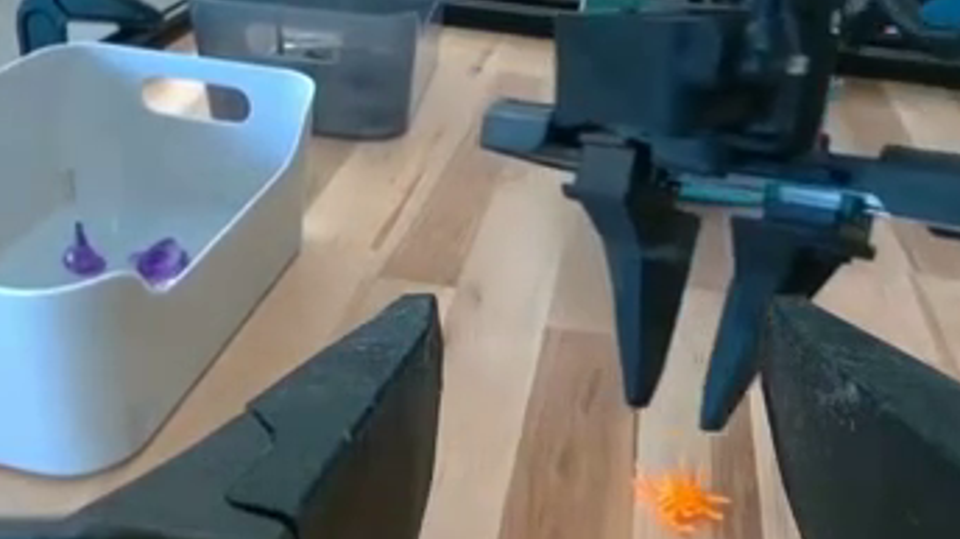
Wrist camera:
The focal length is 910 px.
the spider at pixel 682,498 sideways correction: 4.4 centimetres to the right
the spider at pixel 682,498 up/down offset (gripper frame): 15.8 centimetres down
